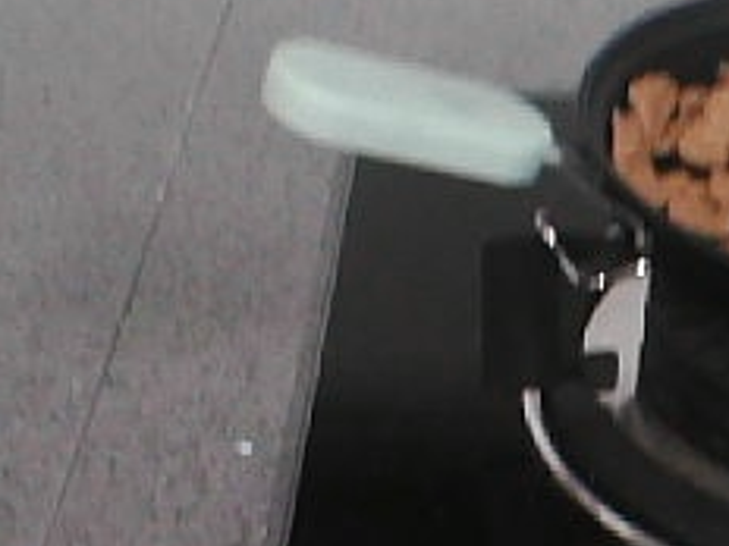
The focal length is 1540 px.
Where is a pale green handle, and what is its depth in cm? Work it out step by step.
Location: (347, 98)
Edge pixels: (264, 78), (556, 151)
Apparent size = √((556 - 264)² + (151 - 78)²) = 301 px
Real size ≈ 6.5 cm
Depth = focal length · real size / apparent size = 1540 · 6.5 / 301 = 33.3 cm
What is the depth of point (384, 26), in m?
0.612
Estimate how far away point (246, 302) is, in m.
0.473
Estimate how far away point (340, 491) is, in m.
0.411
